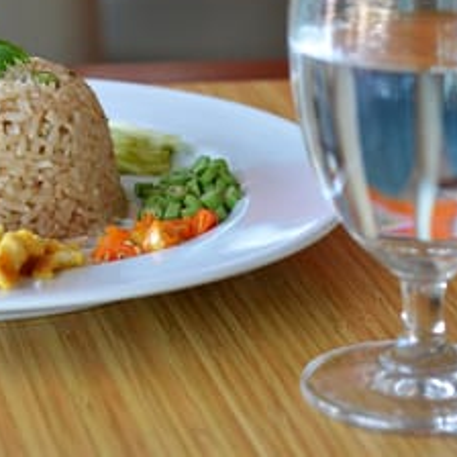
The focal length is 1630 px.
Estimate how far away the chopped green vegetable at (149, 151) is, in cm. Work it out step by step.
Edge pixels: (110, 135), (180, 145)
Physical size ≈ 4.8 cm
Size in the image = √((180 - 110)² + (145 - 135)²) = 71 px
Distance = focal length × physical size / size in the image = 1630 × 4.8 / 71 = 110.2 cm
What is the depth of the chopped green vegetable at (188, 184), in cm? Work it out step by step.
Edge pixels: (134, 186), (243, 190)
Physical size ≈ 6.5 cm
Size in the image = √((243 - 134)² + (190 - 186)²) = 109 px
Distance = focal length × physical size / size in the image = 1630 × 6.5 / 109 = 97.2 cm
